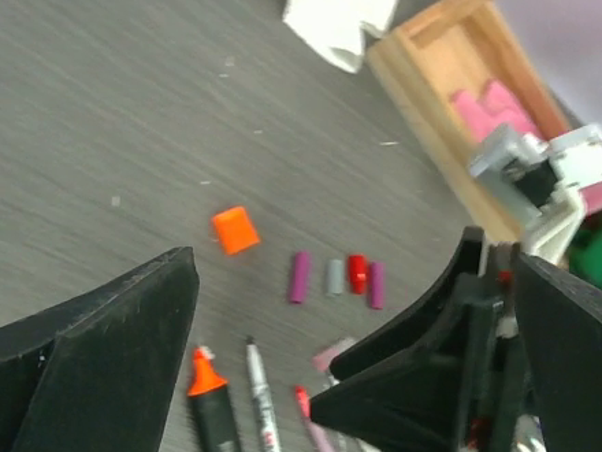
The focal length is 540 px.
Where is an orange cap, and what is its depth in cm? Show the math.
Pixel: (207, 381)
Opposite edges: (193, 354), (208, 390)
Apparent size = √((208 − 193)² + (390 − 354)²) = 39 px
Physical size ≈ 2.7 cm
Distance = focal length × physical size ÷ apparent size = 540 × 2.7 ÷ 39 = 37.4 cm
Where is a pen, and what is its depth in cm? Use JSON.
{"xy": [262, 399], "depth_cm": 38.0}
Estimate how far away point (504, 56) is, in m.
0.728
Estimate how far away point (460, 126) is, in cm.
57.1
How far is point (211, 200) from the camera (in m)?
0.410
